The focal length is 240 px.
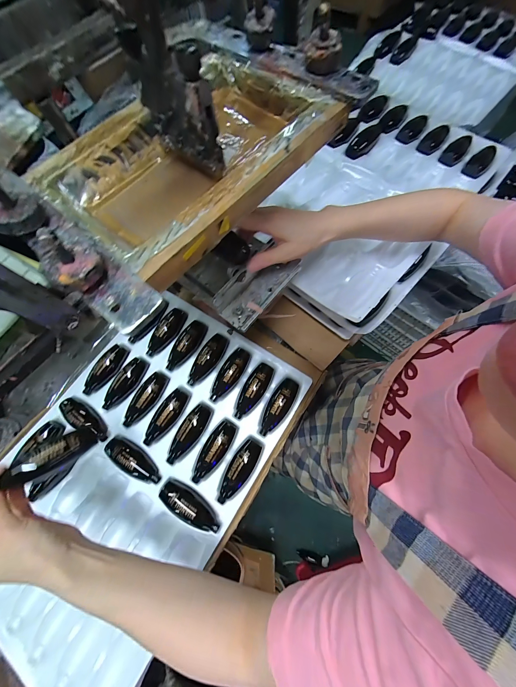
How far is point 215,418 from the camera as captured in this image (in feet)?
1.360

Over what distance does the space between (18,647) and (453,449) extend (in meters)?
0.595

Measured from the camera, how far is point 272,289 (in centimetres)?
34.0

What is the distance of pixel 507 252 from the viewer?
247 millimetres

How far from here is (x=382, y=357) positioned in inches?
52.49

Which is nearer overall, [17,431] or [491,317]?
[491,317]

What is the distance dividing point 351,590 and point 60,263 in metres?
0.305

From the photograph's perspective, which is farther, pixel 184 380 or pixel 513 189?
pixel 513 189

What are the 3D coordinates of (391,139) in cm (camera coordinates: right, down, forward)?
(28.7, -43.9, 51.8)

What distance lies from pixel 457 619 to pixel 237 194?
11.32 inches

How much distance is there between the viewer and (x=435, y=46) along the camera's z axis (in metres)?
0.684

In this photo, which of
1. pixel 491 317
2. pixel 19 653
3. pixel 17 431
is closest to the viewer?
pixel 491 317

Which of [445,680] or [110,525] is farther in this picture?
[110,525]

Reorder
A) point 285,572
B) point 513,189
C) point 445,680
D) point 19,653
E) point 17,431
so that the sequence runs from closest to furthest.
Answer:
point 445,680 < point 19,653 < point 17,431 < point 513,189 < point 285,572

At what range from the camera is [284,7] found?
16.79 inches

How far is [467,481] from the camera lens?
0.509ft

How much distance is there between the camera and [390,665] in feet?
0.452

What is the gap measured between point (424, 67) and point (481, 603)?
1089 mm

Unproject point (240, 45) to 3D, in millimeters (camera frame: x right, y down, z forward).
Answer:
(-17, -295, 238)

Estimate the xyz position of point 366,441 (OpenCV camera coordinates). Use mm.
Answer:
(112, 101, 250)

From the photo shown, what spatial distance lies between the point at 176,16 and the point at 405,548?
0.551m

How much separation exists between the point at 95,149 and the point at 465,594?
1.327 ft

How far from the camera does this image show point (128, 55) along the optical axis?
17.3 cm
